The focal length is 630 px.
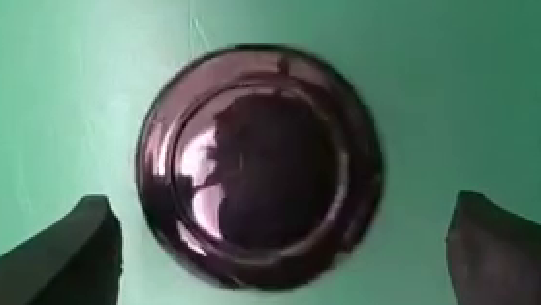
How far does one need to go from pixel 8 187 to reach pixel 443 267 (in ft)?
0.491

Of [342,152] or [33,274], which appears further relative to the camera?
[342,152]

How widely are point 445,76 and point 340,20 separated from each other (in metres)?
0.039

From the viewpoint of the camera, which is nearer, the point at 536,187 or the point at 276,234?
the point at 276,234

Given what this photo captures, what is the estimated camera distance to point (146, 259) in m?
0.214

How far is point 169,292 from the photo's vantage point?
0.703ft

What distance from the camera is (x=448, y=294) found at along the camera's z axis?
21.5 centimetres

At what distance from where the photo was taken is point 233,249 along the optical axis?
11.1cm

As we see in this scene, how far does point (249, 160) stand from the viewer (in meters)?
0.110

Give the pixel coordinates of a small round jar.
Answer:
[260,166]

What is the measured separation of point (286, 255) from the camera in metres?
0.112

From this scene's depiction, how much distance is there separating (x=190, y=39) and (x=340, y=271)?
92 millimetres

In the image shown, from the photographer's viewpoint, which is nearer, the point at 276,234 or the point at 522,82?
the point at 276,234

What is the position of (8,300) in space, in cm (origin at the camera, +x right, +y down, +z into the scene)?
(-2.8, 1.6, 6.7)

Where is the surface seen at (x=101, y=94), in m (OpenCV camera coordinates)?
(-0.058, -0.020, 0.211)

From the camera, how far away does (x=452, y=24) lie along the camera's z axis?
20.9cm

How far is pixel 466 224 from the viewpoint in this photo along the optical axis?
10.0 cm

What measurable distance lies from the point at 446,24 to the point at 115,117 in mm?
115
